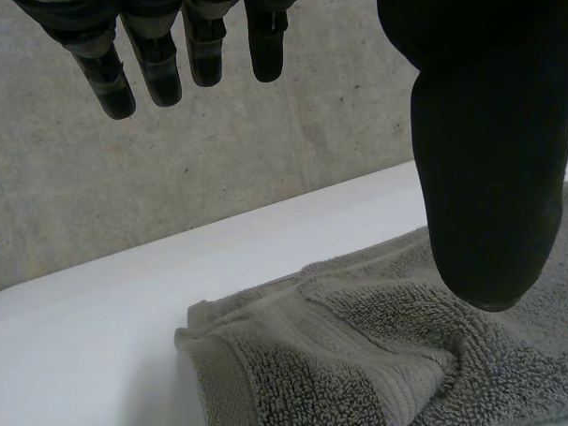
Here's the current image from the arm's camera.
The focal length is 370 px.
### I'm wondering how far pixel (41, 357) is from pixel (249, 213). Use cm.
Straight line: 38.6cm.

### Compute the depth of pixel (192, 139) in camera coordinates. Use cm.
Around 61.5cm.

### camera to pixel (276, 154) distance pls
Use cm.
About 66.8cm.

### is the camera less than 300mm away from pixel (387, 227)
No.

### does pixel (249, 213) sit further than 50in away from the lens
No.

